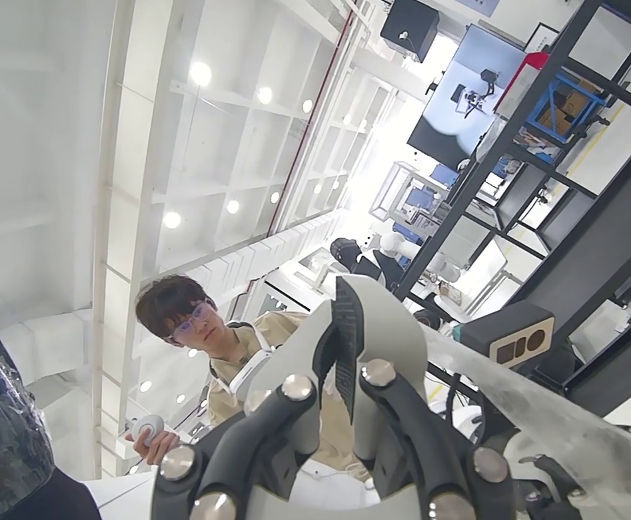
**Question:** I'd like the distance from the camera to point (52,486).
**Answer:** 31.9 cm.

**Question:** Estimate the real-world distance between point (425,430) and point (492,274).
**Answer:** 211.9 cm.

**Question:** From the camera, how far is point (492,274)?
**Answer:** 191.1 cm.

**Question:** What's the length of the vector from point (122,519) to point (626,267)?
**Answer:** 87.4 cm.

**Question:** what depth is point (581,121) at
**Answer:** 303.5 cm.

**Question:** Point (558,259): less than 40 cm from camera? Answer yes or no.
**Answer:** No.

